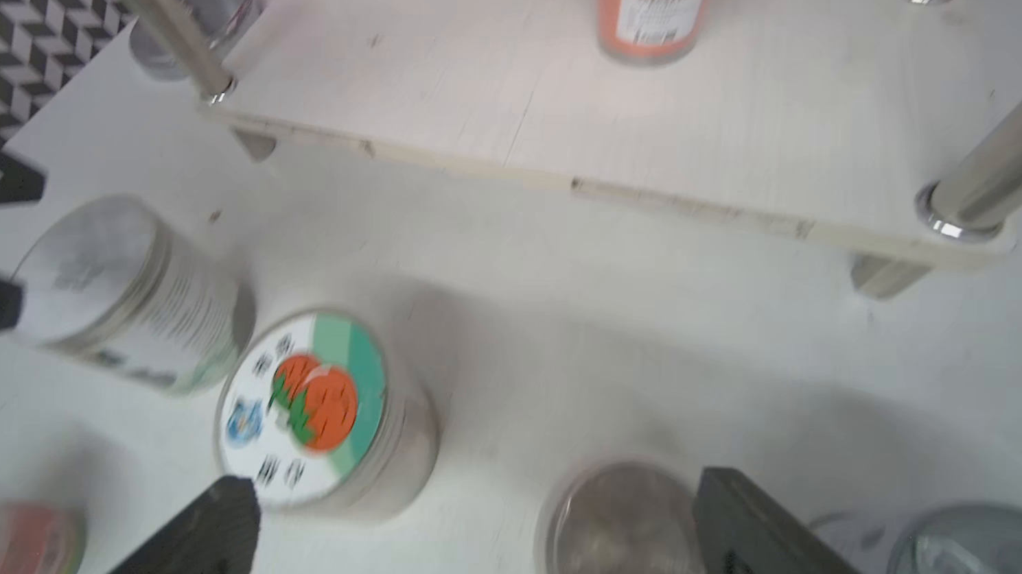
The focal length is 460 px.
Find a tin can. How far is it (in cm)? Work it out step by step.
Location: (132, 302)
Edge pixels: (109, 369), (162, 221)
Size in pixels = sqrt((162 - 109)^2 + (369 - 221)^2) = 157 px
Actual size ≈ 8.2 cm
Distance from the camera = focal length * actual size / size in pixels = 460 * 8.2 / 157 = 24.0 cm
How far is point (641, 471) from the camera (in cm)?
18.4
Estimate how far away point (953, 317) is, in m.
0.247
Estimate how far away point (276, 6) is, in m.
0.398
